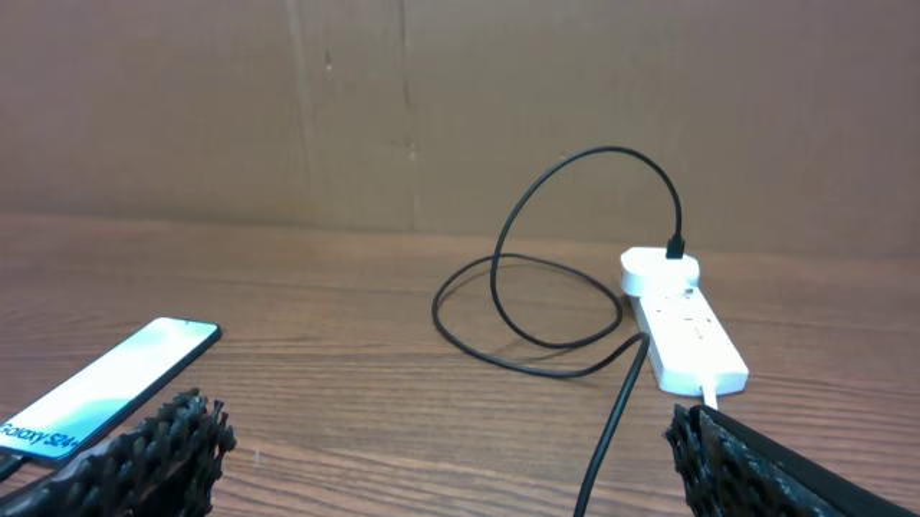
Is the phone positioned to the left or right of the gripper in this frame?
left
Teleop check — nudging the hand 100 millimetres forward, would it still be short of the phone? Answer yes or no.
yes
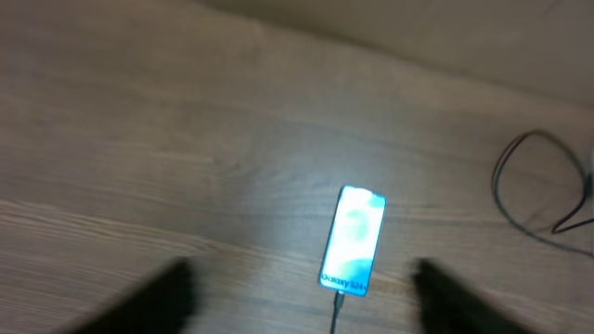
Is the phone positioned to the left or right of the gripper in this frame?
right
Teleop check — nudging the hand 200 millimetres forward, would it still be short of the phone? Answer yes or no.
yes
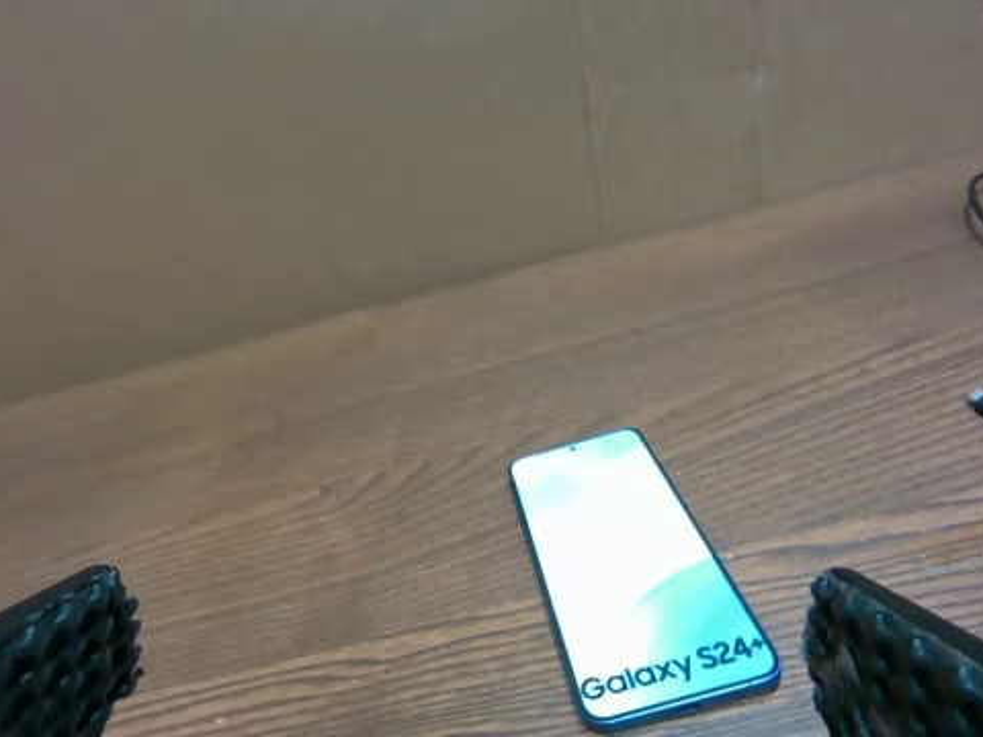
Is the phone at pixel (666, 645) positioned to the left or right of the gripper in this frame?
right
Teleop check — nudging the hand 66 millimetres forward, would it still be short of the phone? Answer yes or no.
yes
